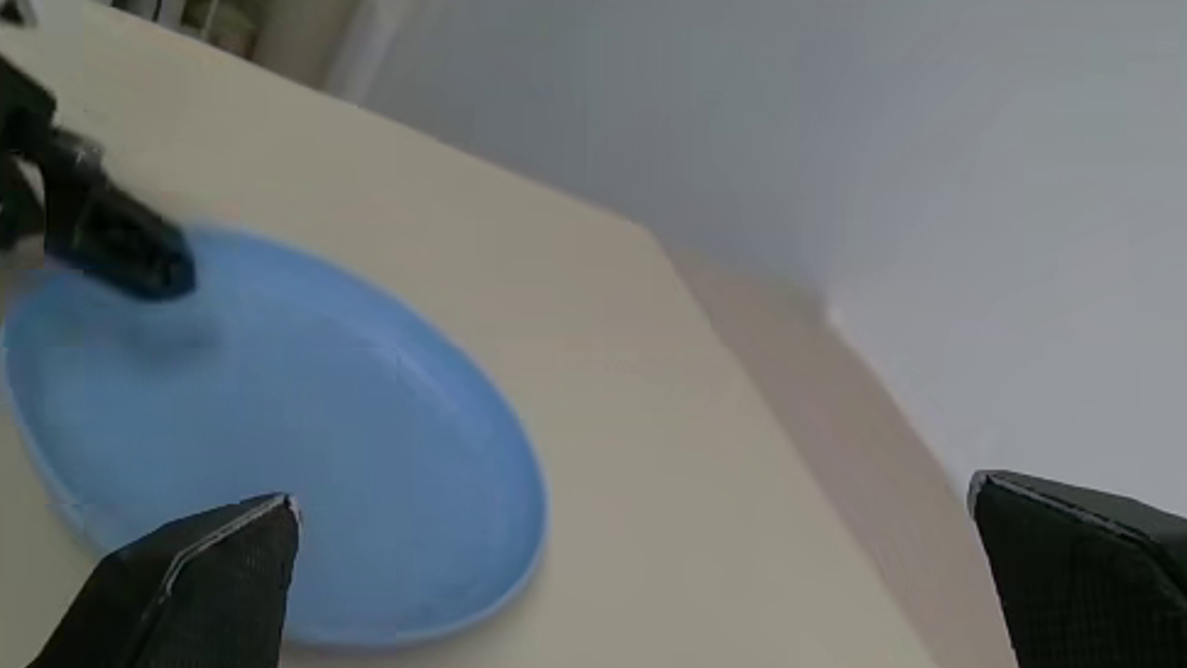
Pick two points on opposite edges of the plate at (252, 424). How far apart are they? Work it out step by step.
Actual size ≈ 19.1 cm
Edges: (11, 312), (537, 556)
Apparent size = sqrt((537 - 11)^2 + (556 - 312)^2) = 580 px
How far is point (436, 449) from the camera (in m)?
0.40
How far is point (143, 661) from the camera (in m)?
0.07
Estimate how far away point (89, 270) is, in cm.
30.2
